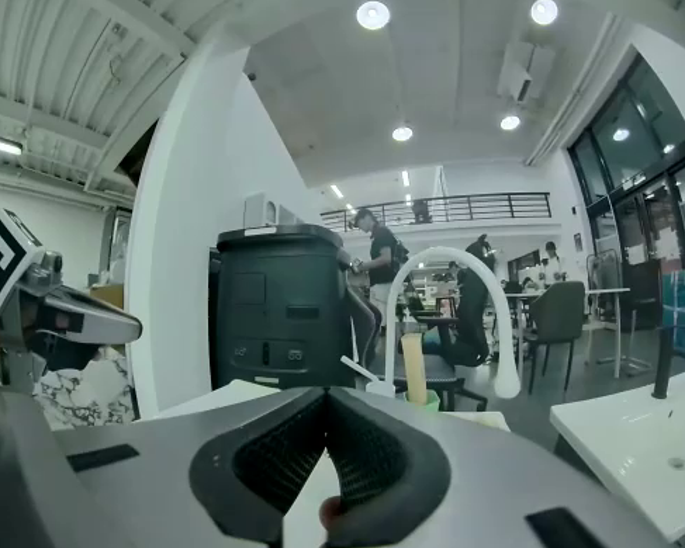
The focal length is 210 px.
Looking at this photo, what's the depth of the bottle near column 412, row 367?
Answer: 1.3 feet
Could you estimate how far the spot at column 341, row 113 is from the camera?
Answer: 15.3 feet
How far is the spot at column 287, row 188 from where the picture was taken?
Answer: 10.4 feet
How far is the bottle near column 412, row 367 to the spot at column 476, row 166?
Answer: 22.7 feet
The spot at column 341, row 124 is how far from the camera?
Answer: 16.4 feet
How far back from the lens is the spot at column 476, row 166?
Answer: 17.2 feet
Depth to the spot at column 477, row 211, please.
Answer: 17.1 feet
Is the spot at column 283, row 173 nearer than 4.6 feet to the camera or not?
Answer: no
